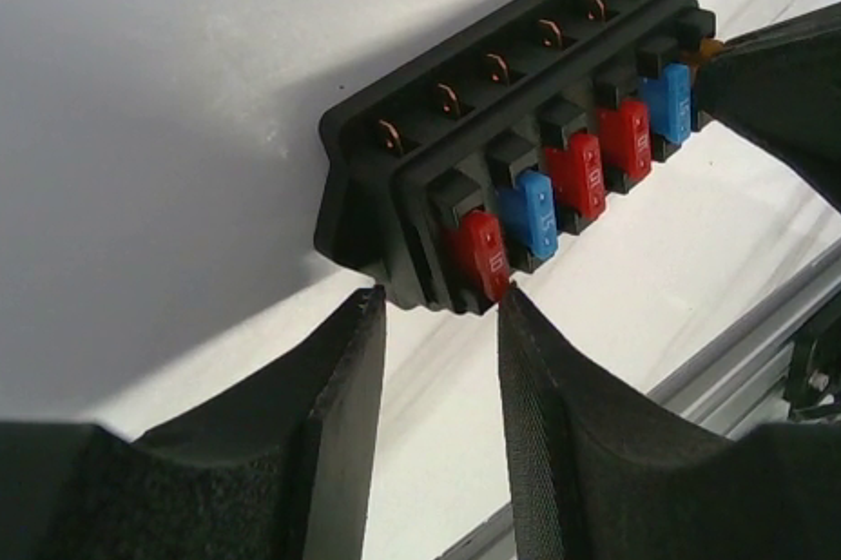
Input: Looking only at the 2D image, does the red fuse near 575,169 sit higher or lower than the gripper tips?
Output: higher
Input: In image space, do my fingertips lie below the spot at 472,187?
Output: yes
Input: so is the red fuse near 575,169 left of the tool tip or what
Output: no
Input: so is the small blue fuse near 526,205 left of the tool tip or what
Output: no
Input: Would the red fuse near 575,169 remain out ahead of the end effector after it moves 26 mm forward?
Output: no
